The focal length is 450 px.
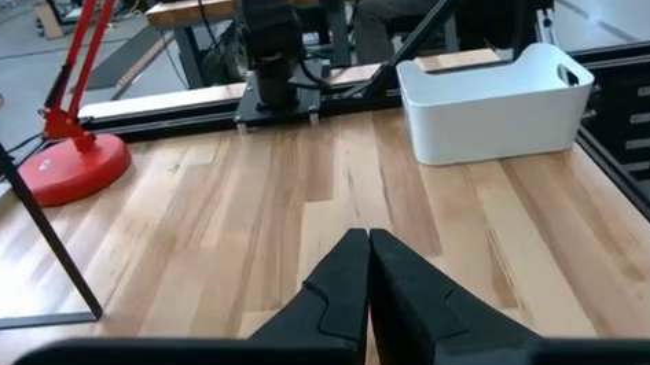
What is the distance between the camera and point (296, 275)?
0.41 m

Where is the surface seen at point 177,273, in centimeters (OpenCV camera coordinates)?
(-14.3, 8.9, 43.8)

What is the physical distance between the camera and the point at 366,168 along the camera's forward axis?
53.9cm

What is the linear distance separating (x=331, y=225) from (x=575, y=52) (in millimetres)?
495

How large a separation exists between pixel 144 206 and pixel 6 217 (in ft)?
0.63

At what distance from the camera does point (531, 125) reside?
1.583ft

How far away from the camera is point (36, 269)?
0.47m

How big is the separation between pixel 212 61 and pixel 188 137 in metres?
1.20

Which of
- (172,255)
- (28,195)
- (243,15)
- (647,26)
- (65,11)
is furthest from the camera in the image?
(65,11)

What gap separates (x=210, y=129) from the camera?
27.07 inches

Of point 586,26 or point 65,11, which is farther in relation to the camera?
point 65,11

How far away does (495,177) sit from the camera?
1.588ft

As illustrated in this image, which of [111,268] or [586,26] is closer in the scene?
[111,268]

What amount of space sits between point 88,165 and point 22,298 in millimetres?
205

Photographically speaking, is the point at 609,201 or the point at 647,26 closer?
the point at 609,201

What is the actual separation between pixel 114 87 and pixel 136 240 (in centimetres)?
325.3

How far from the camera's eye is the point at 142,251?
18.61 inches

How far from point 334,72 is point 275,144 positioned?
0.613 ft

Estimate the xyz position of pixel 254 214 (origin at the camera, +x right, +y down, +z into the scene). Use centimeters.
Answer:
(-7.8, 3.6, 49.7)

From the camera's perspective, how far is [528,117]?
47.6 centimetres

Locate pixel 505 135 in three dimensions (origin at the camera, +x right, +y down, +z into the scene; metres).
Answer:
(0.201, -0.053, 0.490)

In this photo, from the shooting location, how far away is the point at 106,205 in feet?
1.84

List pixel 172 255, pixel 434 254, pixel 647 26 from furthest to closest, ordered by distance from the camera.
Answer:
pixel 647 26 → pixel 172 255 → pixel 434 254
